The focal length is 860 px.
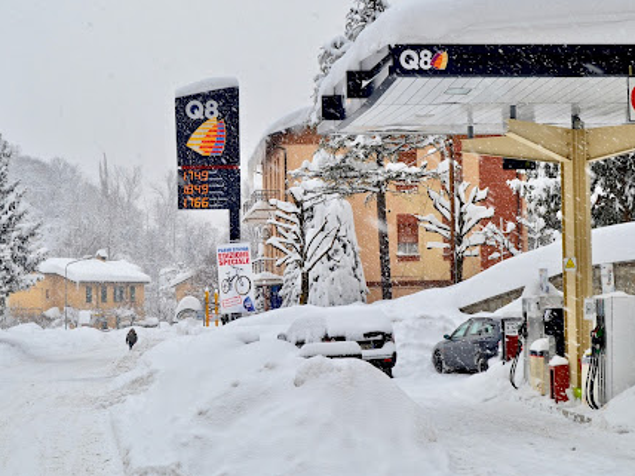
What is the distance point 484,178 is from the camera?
44851mm

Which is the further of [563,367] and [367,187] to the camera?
[367,187]

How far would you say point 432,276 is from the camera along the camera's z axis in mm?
43417

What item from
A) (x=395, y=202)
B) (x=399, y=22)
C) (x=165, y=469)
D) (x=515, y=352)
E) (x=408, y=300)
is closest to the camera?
(x=165, y=469)

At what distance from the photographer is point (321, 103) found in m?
13.7

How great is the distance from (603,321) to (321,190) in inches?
843

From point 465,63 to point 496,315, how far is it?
455 inches

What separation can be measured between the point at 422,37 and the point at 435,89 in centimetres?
137

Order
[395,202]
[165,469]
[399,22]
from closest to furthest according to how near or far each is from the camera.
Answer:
[165,469] < [399,22] < [395,202]

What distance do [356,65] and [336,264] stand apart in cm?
2330

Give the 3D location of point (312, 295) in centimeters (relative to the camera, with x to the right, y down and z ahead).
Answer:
(-22, 240, 3563)

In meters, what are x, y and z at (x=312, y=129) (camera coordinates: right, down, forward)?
(-0.25, -5.13, 40.61)

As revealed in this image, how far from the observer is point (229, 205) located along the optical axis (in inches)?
961

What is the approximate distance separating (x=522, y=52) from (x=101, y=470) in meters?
7.63

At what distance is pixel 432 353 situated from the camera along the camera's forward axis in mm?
21934

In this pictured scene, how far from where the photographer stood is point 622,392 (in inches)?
475

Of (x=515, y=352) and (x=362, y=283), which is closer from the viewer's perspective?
(x=515, y=352)

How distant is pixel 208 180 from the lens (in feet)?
80.5

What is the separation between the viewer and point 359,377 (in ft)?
33.3

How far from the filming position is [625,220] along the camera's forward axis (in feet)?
97.7

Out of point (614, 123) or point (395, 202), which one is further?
point (395, 202)

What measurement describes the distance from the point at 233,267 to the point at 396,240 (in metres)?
19.1

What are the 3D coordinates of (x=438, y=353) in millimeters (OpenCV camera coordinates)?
(2971, 2847, 21264)
